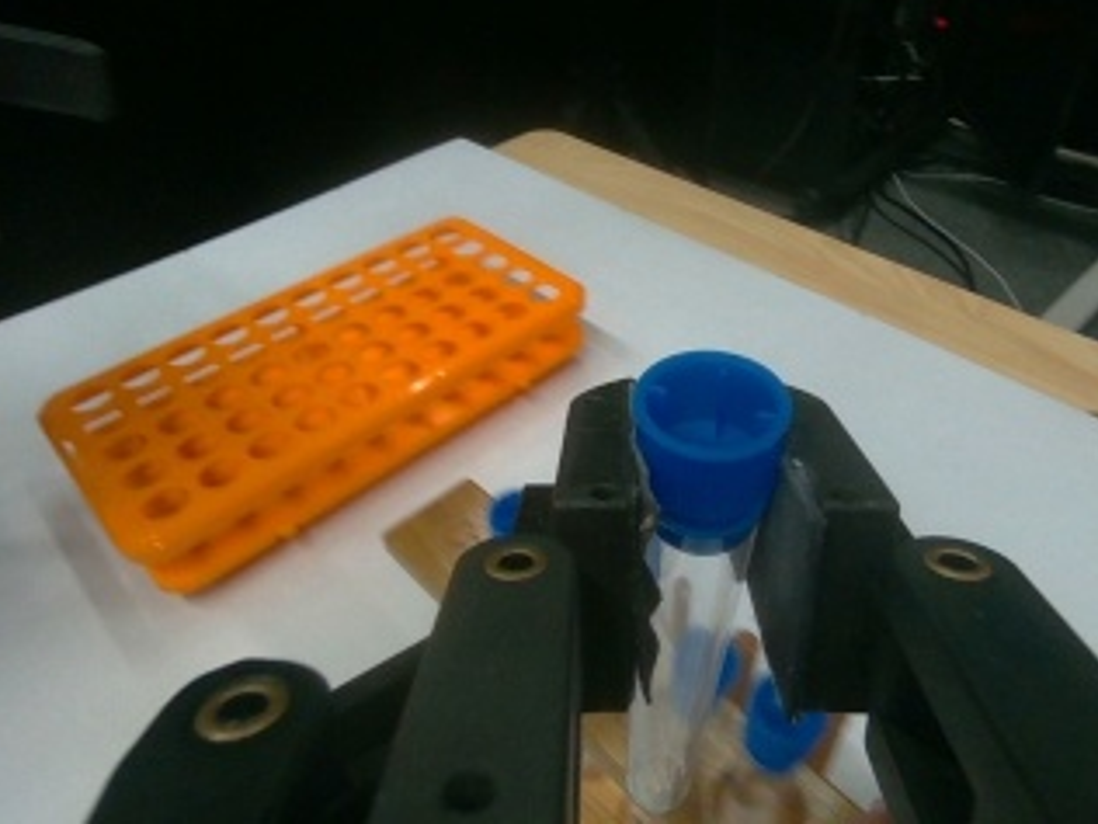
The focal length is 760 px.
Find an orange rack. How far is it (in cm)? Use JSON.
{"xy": [238, 429], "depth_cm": 34.2}
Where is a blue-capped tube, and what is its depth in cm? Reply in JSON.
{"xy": [714, 405], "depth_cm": 8.4}
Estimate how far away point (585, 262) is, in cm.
51.3
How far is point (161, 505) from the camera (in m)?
0.306
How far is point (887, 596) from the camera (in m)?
0.069
